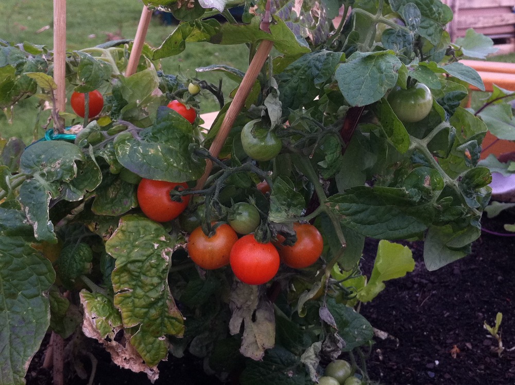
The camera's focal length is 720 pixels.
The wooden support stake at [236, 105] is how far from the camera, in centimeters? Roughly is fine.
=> 68 centimeters
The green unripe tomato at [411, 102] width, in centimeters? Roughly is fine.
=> 4 centimeters
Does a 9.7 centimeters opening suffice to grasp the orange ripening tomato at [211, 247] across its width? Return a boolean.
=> true
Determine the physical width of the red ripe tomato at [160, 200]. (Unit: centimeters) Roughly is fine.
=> 5 centimeters
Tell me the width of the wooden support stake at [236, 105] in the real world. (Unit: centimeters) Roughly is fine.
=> 1 centimeter
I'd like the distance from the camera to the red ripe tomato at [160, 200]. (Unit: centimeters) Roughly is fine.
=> 67 centimeters
